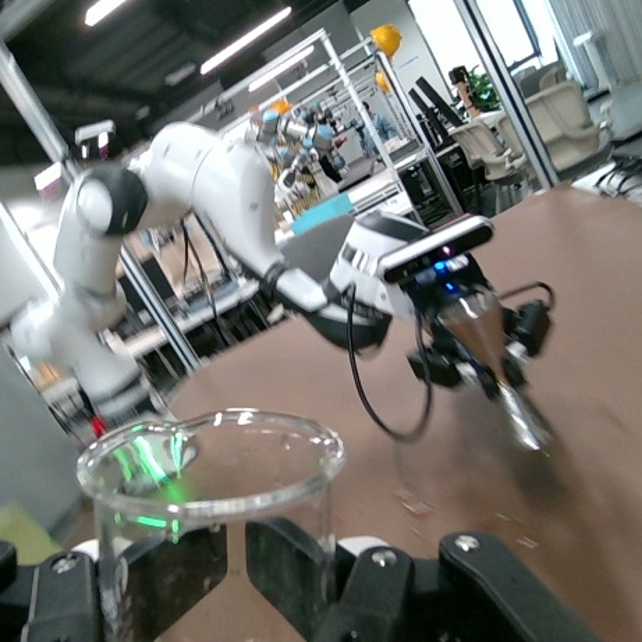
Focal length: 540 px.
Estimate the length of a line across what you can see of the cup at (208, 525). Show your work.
Actual span ≈ 4.7 cm
Endpoints: (96, 525), (330, 525)
Span in the image = 330 − 96 = 234 px
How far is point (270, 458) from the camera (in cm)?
13.5
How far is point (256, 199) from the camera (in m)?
0.698
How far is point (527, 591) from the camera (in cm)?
9.4
